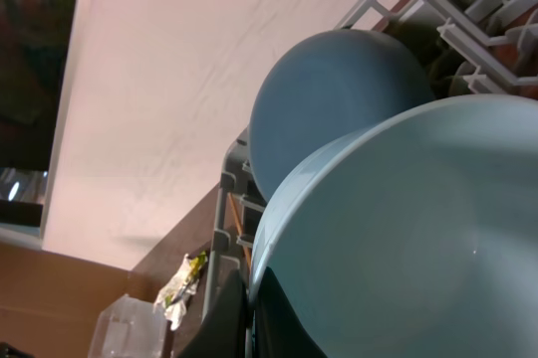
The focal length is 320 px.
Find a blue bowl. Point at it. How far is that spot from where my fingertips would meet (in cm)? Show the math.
Where the fingertips would meet: pixel (243, 296), depth ~ 9.5 cm
Blue bowl: pixel (345, 81), depth ~ 25.2 cm
Forward = object depth - fingertip depth = 25.2 - 9.5 = 15.7 cm
Right of the fingertips ~ 7.9 cm
Down from the fingertips ~ -11.1 cm
Total distance = sqrt(forward**2 + right**2 + down**2) = sqrt(15.7**2 + 7.9**2 + (-11.1)**2) = 20.8 cm
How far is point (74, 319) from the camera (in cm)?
118.1
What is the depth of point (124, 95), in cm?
58.9
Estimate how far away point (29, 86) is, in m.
0.670
